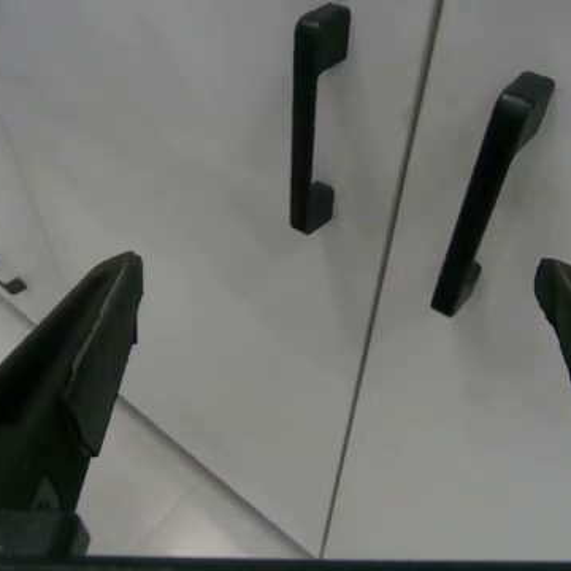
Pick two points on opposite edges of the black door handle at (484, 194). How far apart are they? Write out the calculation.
Physical span ≈ 9.9 cm
Opposite edges: (438, 310), (534, 73)
Span in the image = √((534 − 438)² + (310 − 73)²) = 256 px
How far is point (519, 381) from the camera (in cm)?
25.1
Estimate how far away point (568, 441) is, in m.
0.252
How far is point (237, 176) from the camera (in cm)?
29.9
